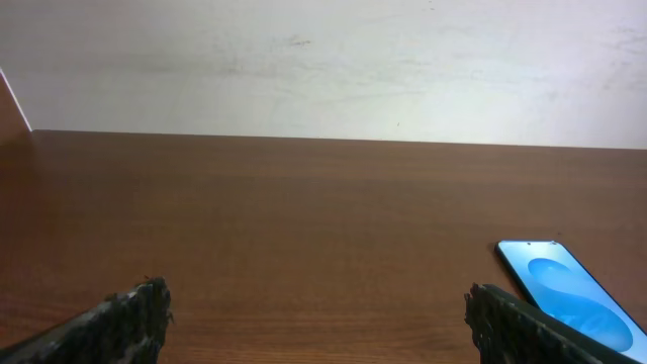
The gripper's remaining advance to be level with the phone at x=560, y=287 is 0.168 metres.
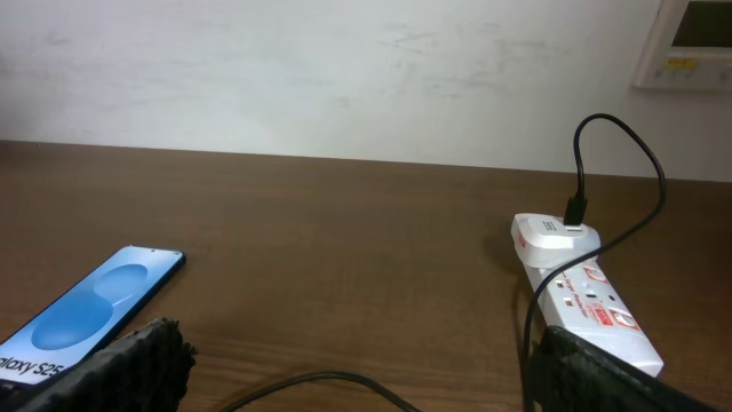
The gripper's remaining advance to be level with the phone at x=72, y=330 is 0.153 metres.
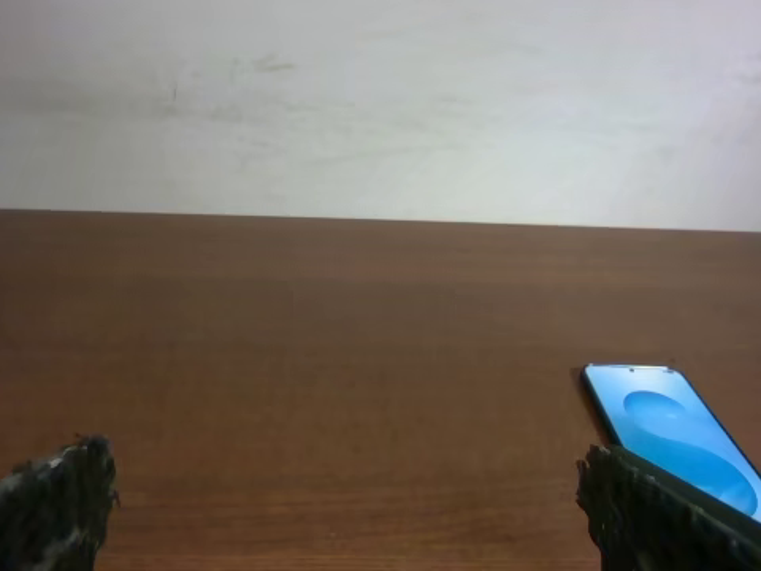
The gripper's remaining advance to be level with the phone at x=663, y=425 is 0.193 metres.
